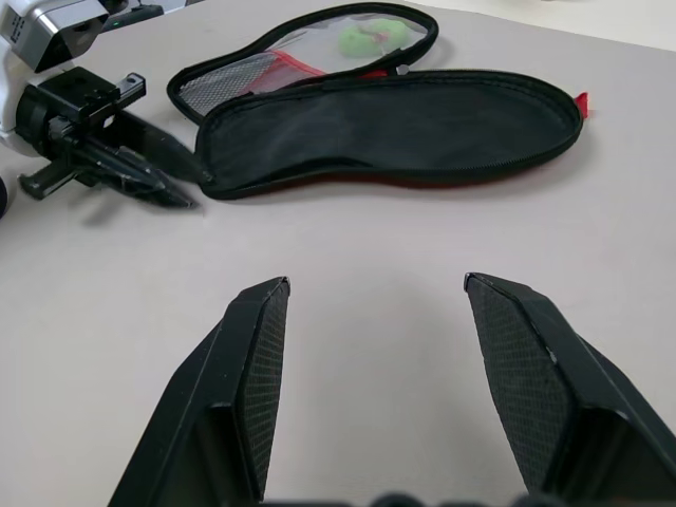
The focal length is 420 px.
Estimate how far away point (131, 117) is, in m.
0.291
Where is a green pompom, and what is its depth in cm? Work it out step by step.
Location: (374, 39)
Edges: (339, 40), (409, 35)
Size in the image = sqrt((409 - 339)^2 + (40 - 35)^2) = 70 px
True size: about 7.3 cm
Depth = focal length * true size / size in the image = 420 * 7.3 / 70 = 43.8 cm
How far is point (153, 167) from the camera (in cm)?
27.3
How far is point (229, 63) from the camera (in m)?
0.435
